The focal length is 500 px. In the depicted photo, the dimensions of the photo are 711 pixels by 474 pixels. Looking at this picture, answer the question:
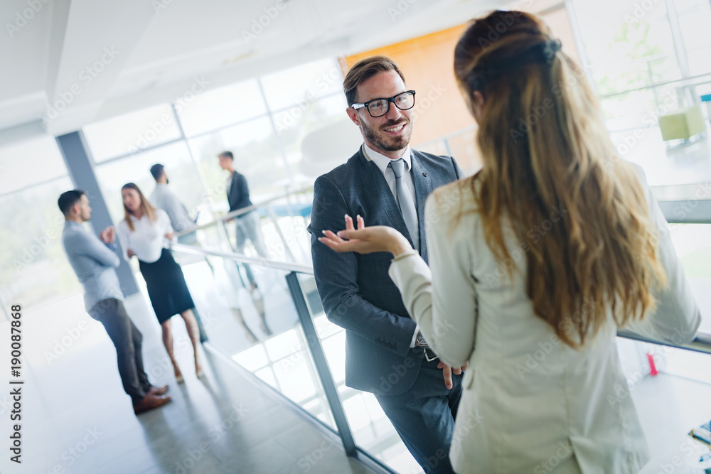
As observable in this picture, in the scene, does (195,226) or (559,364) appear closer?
(559,364)

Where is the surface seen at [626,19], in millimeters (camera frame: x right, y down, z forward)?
(5470, -4399, 10188)

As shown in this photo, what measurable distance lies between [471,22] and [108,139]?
9667 mm

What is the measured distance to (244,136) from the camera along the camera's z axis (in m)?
11.0

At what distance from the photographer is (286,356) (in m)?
3.09

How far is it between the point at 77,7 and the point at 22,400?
3649mm

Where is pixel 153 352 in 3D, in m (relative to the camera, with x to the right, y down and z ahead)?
(-1.97, 1.13, 4.93)

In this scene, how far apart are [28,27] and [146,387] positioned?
3.03 metres

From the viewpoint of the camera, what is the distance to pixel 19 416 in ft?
14.1

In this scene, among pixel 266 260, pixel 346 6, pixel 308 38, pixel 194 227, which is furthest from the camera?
pixel 308 38

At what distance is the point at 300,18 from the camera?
6.87 metres

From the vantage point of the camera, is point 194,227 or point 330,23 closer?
point 194,227

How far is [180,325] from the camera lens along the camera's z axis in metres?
5.84

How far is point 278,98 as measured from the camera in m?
10.9

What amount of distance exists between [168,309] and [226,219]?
6.50 ft

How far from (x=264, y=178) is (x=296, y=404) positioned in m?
9.04

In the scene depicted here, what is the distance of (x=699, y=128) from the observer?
8.23 meters

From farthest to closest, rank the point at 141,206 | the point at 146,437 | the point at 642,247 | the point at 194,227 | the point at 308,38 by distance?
the point at 308,38, the point at 194,227, the point at 141,206, the point at 146,437, the point at 642,247

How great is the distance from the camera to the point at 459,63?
2.65ft

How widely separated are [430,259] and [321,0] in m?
6.15

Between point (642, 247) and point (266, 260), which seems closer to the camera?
point (642, 247)

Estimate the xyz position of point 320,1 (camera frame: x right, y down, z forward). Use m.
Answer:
(-0.43, -2.92, 6.23)

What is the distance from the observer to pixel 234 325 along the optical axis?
4.12 m
